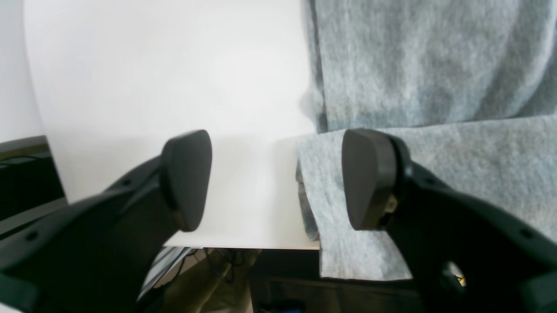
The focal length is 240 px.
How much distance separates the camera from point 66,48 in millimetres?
250

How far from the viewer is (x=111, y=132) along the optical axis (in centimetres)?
25.6

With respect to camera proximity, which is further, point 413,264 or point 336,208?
point 336,208

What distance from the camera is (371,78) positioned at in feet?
0.52

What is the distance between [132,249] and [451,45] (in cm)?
19.2

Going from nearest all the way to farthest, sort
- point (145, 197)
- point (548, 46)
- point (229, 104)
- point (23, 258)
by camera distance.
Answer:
point (23, 258)
point (145, 197)
point (548, 46)
point (229, 104)

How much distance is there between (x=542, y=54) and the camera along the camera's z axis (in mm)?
129

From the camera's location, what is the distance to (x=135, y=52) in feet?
0.73

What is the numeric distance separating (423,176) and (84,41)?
326 mm

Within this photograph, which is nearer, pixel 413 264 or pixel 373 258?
pixel 413 264

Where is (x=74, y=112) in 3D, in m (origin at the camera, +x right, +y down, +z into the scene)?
(-0.238, -0.053, 0.266)

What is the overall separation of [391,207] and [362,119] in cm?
9.9

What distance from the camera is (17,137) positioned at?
1.269 feet

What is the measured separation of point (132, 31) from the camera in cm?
22.0

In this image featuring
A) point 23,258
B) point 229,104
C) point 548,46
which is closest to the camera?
point 23,258

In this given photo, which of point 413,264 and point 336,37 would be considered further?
point 336,37

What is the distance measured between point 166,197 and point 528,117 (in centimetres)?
19.3

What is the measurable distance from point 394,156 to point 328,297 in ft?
2.03

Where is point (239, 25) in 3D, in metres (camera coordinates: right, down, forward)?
(-0.035, -0.107, 0.188)

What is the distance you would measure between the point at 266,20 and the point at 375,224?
0.17 m

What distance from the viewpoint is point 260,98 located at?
0.19 meters

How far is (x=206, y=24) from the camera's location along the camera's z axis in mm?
197

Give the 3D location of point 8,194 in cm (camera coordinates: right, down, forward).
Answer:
(-96.9, 12.7, 81.3)
